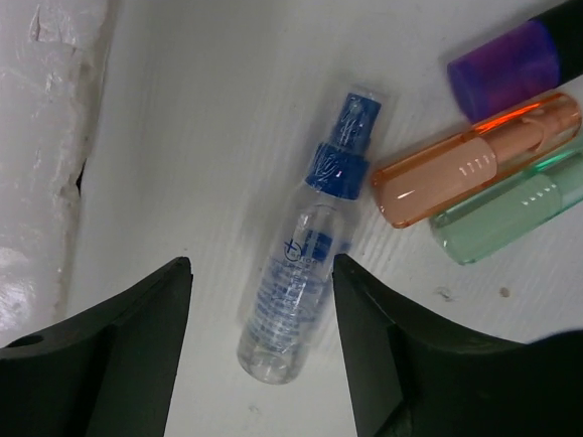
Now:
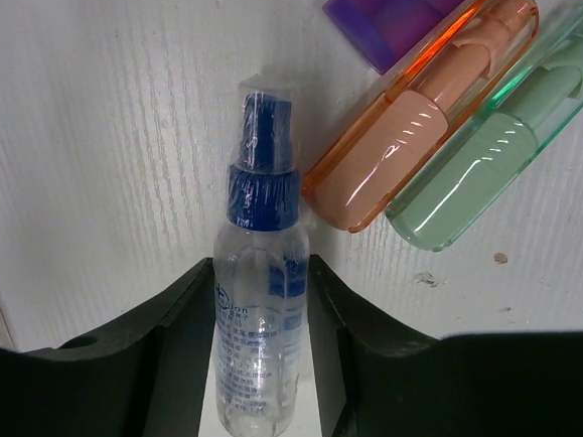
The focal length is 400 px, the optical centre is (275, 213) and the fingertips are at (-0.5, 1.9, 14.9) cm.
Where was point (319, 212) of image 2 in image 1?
[378, 201]
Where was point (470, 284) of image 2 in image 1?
[475, 306]
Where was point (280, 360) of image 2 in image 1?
[309, 322]
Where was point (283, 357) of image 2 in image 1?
[311, 321]
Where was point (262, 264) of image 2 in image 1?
[322, 220]
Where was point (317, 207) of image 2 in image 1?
[379, 197]
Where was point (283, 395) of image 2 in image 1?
[297, 355]
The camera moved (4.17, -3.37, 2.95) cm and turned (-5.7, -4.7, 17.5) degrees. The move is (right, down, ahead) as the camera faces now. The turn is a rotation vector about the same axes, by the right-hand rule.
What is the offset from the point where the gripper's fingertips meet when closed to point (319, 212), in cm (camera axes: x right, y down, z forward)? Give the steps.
Same point in image 1: (378, 201)
Lens distortion: small
Without the rotation = (378, 201) rotated by (5.7, 4.7, -17.5) degrees = (400, 124)
Shift in y = 124 − 212 = -88 px
Pixels from centre = 124 − 213 = -89 px
Depth = (focal length × move down − pixels from centre × move ahead) ÷ shift = (400 × (-3.37) − (-89) × 2.95) ÷ (-88) = (-1348 − (-262.55)) ÷ (-88) = -1085.45 ÷ (-88) = 12.3 cm
Right of the camera = (x − centre x) × depth ÷ focal length = (319 − 275) × 12.3 ÷ 400 = 1.4 cm
Down from the camera = (y − centre y) × depth ÷ focal length = (212 − 213) × 12.3 ÷ 400 = 0.0 cm
From the fingertips = (right, down, depth) − fingertips = (1.4, 0.0, 12.3) − (-0.5, 1.9, 14.9) = (1.9, -1.9, -2.6) cm
Between the fingers? no
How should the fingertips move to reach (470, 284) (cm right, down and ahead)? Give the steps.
Same point in image 1: (475, 306)
Lens distortion: small
Without the rotation = (475, 306) rotated by (5.7, 4.7, -17.5) degrees = (529, 197)
Shift in y = 197 − 284 = -87 px
Pixels from centre = 197 − 213 = -16 px
Depth = (focal length × move down − pixels from centre × move ahead) ÷ shift = (400 × (-3.37) − (-16) × 2.95) ÷ (-87) = (-1348 − (-47.2)) ÷ (-87) = -1300.8 ÷ (-87) = 15.0 cm
Right of the camera = (x − centre x) × depth ÷ focal length = (470 − 275) × 15.0 ÷ 400 = 7.3 cm
Down from the camera = (y − centre y) × depth ÷ focal length = (284 − 213) × 15.0 ÷ 400 = 2.7 cm
From the fingertips = (right, down, depth) − fingertips = (7.3, 2.7, 15.0) − (-0.5, 1.9, 14.9) = (7.8, 0.8, 0.1) cm
Between the fingers? no
